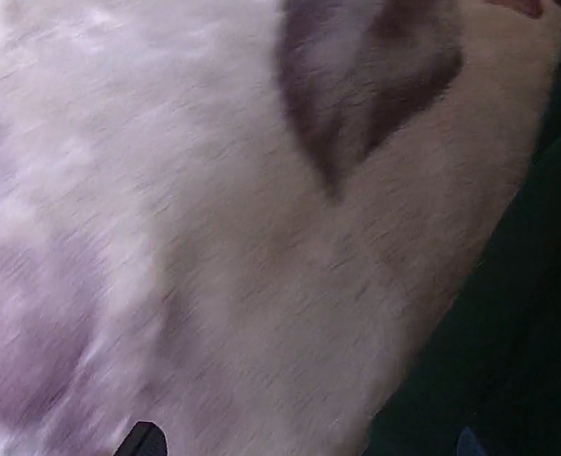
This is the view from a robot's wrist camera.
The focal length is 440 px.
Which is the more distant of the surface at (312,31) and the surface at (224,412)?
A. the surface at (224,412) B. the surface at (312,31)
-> B
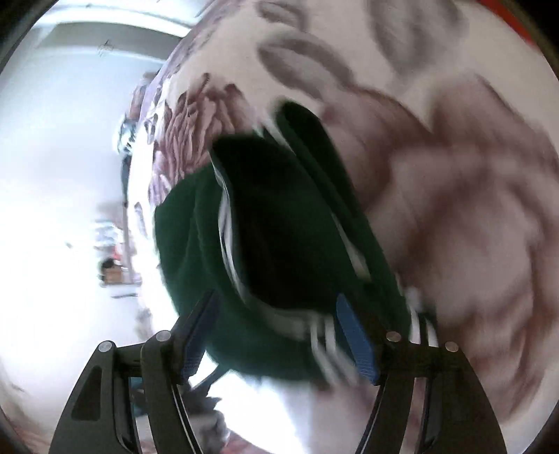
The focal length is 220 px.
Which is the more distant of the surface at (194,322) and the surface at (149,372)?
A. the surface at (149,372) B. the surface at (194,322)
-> B
